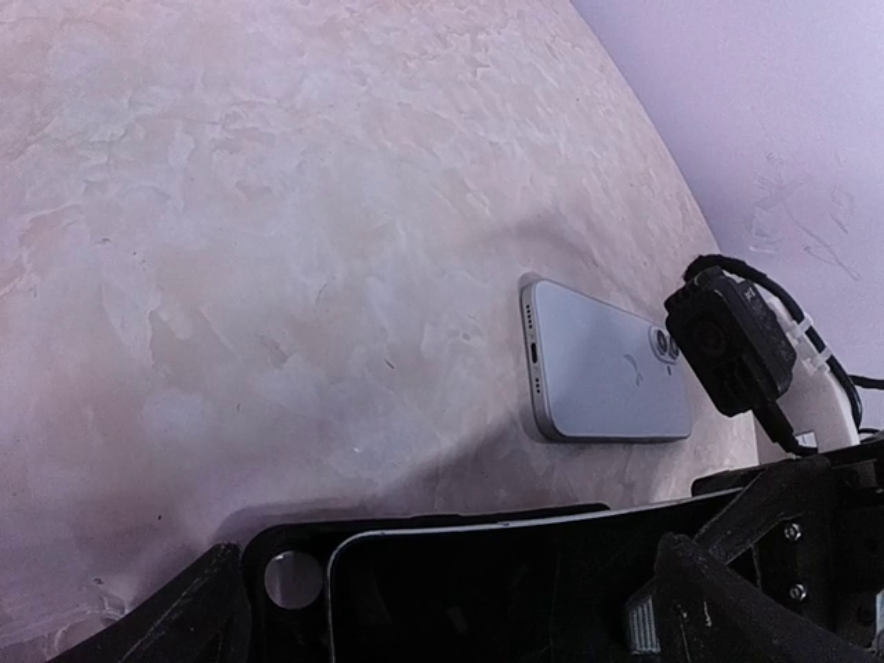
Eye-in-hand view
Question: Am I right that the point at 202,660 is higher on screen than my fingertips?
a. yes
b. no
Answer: b. no

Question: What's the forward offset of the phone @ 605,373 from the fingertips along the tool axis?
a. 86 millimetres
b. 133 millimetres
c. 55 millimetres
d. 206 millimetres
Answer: b. 133 millimetres

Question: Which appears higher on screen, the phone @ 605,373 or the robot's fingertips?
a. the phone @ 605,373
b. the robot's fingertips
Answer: a. the phone @ 605,373

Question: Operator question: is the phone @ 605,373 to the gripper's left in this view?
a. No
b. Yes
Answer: a. No

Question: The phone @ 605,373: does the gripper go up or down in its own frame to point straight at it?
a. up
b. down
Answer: b. down

